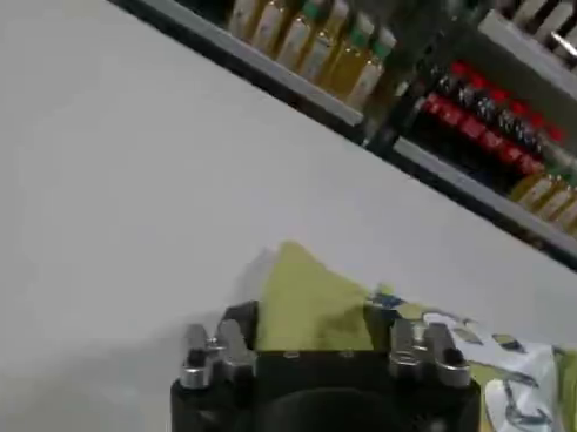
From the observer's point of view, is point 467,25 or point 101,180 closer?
point 101,180

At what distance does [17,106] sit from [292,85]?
2.774 feet

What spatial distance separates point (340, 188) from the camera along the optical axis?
1.424ft

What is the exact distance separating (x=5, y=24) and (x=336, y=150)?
1.212 ft

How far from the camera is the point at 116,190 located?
0.25 m

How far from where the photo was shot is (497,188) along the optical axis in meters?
1.20

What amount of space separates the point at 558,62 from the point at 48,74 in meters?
1.17

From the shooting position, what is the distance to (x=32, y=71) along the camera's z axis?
30.1 centimetres

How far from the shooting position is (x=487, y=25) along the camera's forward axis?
3.115 feet

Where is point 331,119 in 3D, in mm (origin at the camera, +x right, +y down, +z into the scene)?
(138, -306, 1231)

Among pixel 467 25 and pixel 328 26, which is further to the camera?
pixel 328 26

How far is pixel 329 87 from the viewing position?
1.07 m

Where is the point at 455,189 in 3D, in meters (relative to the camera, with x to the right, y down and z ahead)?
(0.594, -0.094, 1.378)

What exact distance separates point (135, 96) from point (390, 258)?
28.2cm

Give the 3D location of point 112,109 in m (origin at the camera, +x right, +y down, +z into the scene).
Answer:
(-0.145, -0.087, 0.318)

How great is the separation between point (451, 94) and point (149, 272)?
106.1cm

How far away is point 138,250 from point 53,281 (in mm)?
47

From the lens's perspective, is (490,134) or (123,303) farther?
(490,134)

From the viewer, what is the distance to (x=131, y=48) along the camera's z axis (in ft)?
1.42

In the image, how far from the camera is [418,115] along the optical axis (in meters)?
1.09

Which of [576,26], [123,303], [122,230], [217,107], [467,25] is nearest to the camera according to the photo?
[123,303]

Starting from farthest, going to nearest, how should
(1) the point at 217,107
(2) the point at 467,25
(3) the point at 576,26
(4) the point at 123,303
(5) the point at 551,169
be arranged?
(5) the point at 551,169, (3) the point at 576,26, (2) the point at 467,25, (1) the point at 217,107, (4) the point at 123,303

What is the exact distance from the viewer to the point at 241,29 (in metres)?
1.00
